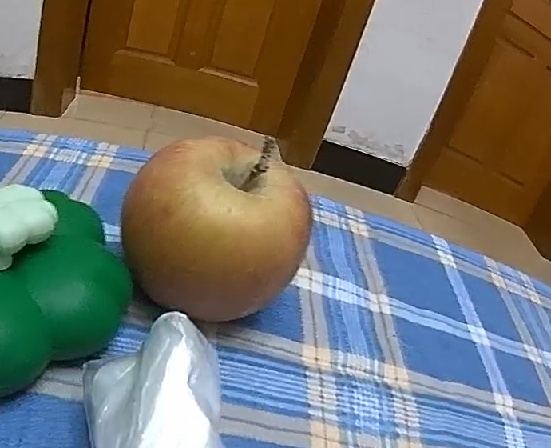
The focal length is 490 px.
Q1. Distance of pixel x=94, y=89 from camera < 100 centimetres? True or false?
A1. false

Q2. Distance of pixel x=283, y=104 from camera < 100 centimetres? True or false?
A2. false

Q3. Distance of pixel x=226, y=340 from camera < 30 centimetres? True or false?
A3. true

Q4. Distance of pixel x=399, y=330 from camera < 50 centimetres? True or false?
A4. true

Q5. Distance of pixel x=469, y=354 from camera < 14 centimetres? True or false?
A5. false

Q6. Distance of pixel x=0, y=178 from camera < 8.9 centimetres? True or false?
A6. false

